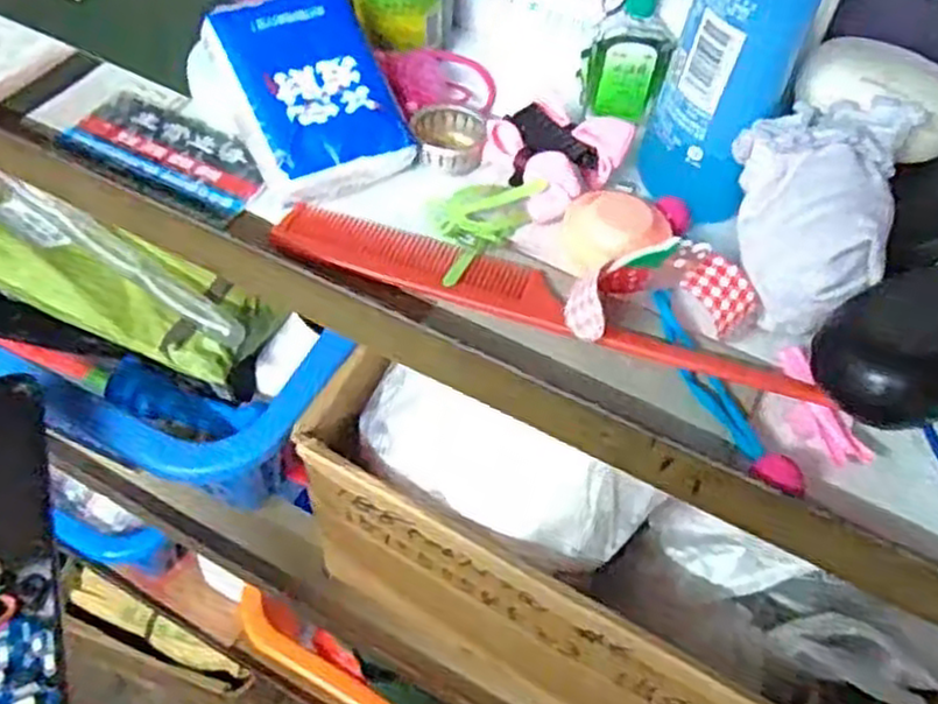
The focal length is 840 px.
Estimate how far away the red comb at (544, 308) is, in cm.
27.7
